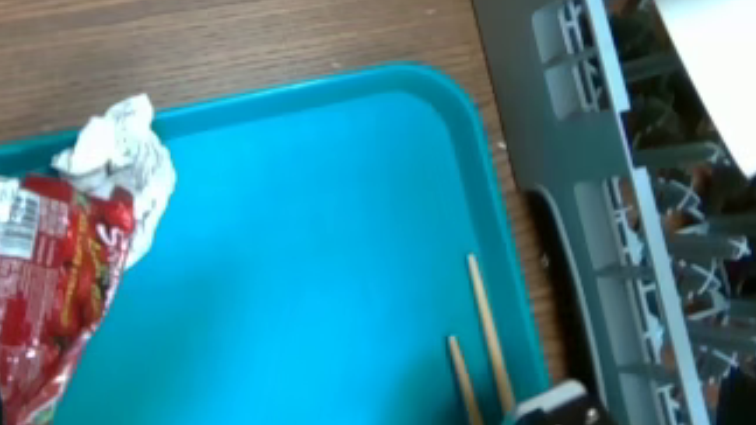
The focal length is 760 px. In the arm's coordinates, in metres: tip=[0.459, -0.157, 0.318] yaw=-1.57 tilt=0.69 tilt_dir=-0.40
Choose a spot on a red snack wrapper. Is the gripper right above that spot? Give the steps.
Red snack wrapper: pixel (54, 239)
Where the gripper would land: (166, 281)
Error right in the picture ≈ -0.055 m
Error up in the picture ≈ 0.020 m
Picture right, in the arm's axes = (cos(yaw), sin(yaw)) = (cos(-1.57), sin(-1.57)) = (0.001, -1.000)
Picture up, in the arm's axes = (-sin(yaw), cos(yaw)) = (1.000, 0.001)
Move = error right × picture right + error up × picture up = -0.055 × (0.001, -1.000) + 0.020 × (1.000, 0.001) = (0.020, 0.055) m
Goal = tip + move = (0.459, -0.157) + (0.020, 0.055) = (0.479, -0.102) m
Length of the move = √(0.020² + 0.055²) = 0.059 m
Lined up (within 0.02 m)? 0.059 ≥ 0.02, so no
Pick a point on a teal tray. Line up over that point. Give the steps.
Teal tray: pixel (260, 421)
Where the gripper would land: (166, 281)
Error right in the picture ≈ 0.052 m
Error up in the picture ≈ -0.073 m
Picture right, in the arm's axes = (cos(yaw), sin(yaw)) = (cos(-1.57), sin(-1.57)) = (0.001, -1.000)
Picture up, in the arm's axes = (-sin(yaw), cos(yaw)) = (1.000, 0.001)
Move = error right × picture right + error up × picture up = 0.052 × (0.001, -1.000) + (-0.073) × (1.000, 0.001) = (-0.073, -0.052) m
Goal = tip + move = (0.459, -0.157) + (-0.073, -0.052) = (0.386, -0.209) m
Length of the move = √((-0.073)² + (-0.052)²) = 0.090 m
Lined up already (within 0.02 m)? 0.090 ≥ 0.02, so no
